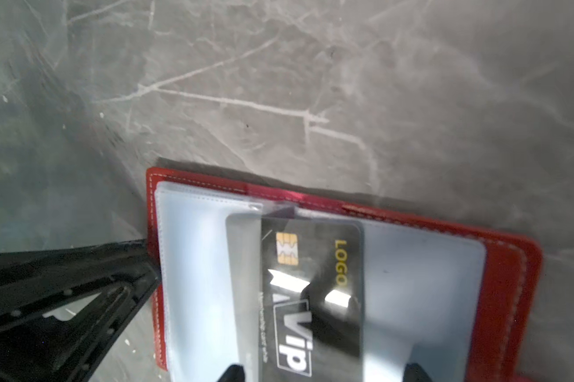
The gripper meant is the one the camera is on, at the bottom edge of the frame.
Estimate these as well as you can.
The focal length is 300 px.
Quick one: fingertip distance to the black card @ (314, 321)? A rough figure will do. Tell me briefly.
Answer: Estimated at 0.02 metres.
